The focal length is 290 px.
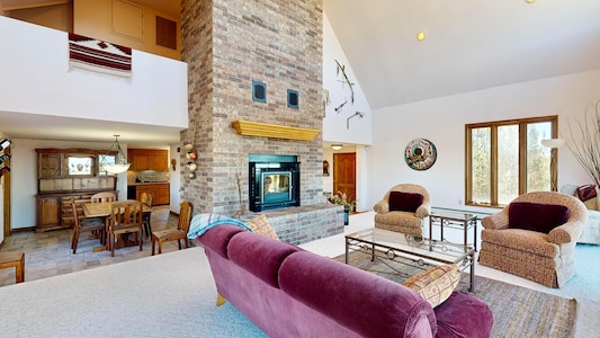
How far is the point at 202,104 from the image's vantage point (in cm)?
452

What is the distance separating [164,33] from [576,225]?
26.8 ft

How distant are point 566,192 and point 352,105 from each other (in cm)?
480

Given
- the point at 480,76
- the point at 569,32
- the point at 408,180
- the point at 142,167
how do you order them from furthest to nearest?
1. the point at 142,167
2. the point at 408,180
3. the point at 480,76
4. the point at 569,32

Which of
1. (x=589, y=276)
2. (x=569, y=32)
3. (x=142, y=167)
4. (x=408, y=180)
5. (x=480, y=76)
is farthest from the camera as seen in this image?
(x=142, y=167)

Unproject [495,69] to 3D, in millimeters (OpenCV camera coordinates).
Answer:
(4064, -2071, 5791)

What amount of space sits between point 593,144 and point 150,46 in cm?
923

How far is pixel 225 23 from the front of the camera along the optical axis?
440 cm

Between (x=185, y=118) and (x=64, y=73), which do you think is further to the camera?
(x=185, y=118)

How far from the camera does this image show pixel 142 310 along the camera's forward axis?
2.64m

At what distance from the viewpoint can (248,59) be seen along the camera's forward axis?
467 centimetres

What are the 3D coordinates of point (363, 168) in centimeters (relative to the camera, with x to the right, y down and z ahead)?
(189, -3, 851)

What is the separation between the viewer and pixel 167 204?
1007cm

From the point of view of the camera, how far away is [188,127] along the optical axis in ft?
16.1

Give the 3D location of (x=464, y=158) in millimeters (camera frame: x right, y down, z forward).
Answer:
(3899, -260, 6673)

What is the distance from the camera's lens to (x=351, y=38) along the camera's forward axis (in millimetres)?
6693

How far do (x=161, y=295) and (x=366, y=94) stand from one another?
6904mm

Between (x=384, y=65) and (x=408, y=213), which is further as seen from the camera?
(x=384, y=65)

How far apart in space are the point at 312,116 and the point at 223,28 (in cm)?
218

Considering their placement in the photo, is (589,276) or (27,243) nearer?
(589,276)

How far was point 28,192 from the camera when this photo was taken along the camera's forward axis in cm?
635

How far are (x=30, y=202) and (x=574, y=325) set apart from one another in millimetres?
9068

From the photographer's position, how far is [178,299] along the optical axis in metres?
2.85
